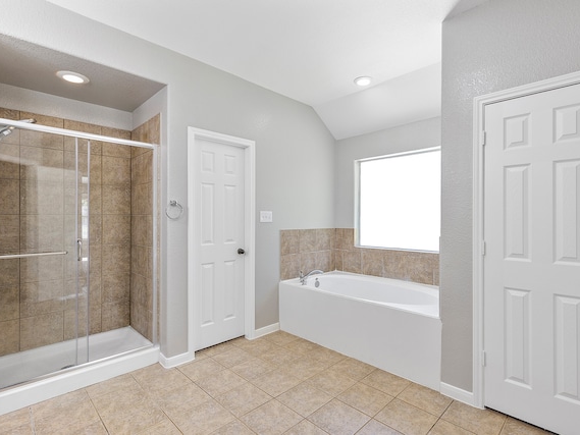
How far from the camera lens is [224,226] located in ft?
9.91

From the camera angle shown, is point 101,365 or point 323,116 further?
point 323,116

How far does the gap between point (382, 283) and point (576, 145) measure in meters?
2.20

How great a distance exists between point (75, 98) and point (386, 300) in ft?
12.2

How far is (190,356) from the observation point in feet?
8.69

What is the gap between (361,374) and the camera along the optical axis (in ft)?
7.83

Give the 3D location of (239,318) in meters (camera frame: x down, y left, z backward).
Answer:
(1.05, 0.53, -3.14)

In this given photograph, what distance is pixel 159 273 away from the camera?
265 centimetres

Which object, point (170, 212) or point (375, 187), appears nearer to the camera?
point (170, 212)

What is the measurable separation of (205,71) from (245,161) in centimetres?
89

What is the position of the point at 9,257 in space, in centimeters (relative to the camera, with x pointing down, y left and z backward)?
(30, 214, -235)

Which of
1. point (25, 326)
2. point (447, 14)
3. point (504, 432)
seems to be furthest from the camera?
point (25, 326)

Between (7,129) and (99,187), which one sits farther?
(99,187)

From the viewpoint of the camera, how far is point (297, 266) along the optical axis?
3.58 metres

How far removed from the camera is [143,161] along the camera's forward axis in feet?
9.48

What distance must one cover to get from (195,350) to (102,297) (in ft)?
3.50

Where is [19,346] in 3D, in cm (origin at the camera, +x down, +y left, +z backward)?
(102, 214, -243)

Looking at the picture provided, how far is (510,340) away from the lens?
1828 millimetres

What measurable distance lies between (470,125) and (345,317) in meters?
1.84

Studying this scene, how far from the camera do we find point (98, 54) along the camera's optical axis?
7.15 ft

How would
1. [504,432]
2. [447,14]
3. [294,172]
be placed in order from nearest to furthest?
[504,432], [447,14], [294,172]

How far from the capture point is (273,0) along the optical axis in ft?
6.36

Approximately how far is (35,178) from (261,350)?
2.40 metres
